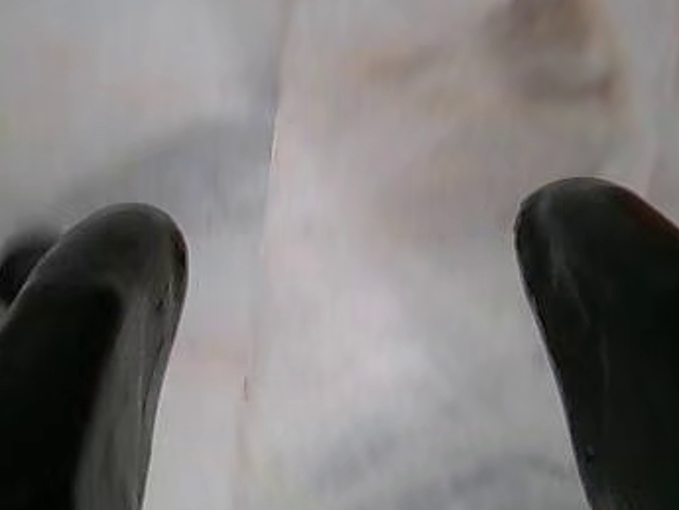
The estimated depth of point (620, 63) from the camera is 26.3 inches.
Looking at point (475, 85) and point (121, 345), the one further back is point (475, 85).
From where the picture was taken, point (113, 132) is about 22.8 inches away.
